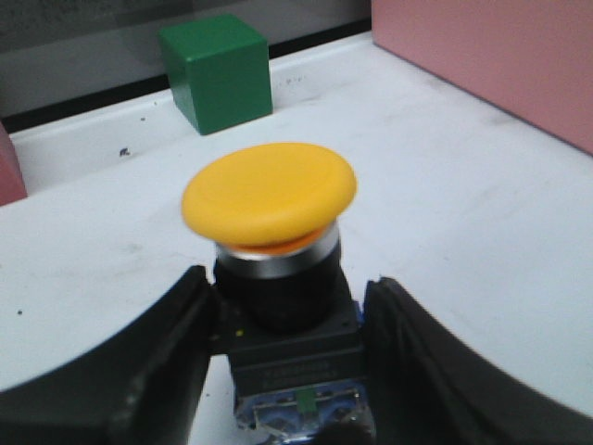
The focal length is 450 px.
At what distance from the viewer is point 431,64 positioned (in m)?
0.310

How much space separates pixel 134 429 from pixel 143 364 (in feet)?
0.035

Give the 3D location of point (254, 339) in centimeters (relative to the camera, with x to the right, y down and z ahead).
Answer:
(-1.0, 3.3, 10.9)

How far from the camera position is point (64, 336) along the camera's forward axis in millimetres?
170

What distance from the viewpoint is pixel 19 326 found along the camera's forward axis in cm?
17.4

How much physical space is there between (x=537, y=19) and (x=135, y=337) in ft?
0.794

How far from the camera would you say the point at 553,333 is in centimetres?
16.6

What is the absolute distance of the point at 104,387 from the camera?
0.069 m

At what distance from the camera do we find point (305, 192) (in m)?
0.099

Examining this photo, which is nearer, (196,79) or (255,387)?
(255,387)

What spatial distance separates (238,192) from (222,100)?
0.176m

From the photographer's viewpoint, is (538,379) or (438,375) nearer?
(438,375)

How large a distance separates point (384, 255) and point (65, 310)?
13.1 centimetres

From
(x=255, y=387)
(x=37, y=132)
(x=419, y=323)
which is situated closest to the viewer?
(x=419, y=323)

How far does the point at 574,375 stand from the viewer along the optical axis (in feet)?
0.502

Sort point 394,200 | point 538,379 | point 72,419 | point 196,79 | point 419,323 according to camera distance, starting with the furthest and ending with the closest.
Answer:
point 196,79
point 394,200
point 538,379
point 419,323
point 72,419

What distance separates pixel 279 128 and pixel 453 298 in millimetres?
148

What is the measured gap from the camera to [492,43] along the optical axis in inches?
10.29

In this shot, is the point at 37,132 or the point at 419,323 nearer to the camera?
the point at 419,323

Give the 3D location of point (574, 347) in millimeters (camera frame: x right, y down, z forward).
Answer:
(97, 51, 161)

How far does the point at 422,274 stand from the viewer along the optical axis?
0.616 ft

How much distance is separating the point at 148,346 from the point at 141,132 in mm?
219

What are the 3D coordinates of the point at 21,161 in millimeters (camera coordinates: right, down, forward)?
(-155, -23, 257)
